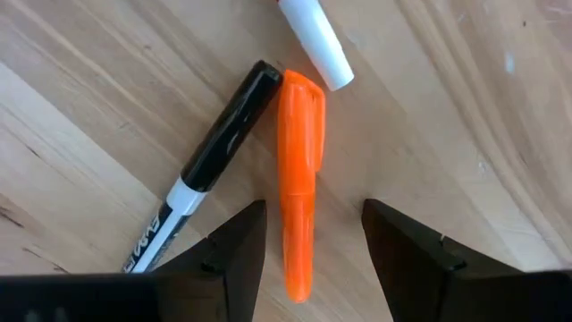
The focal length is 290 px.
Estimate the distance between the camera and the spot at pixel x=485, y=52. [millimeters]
93 millimeters
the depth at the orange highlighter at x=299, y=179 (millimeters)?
96 millimeters
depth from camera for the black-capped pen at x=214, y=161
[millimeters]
95 millimeters
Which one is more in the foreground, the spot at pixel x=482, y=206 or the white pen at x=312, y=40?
the white pen at x=312, y=40
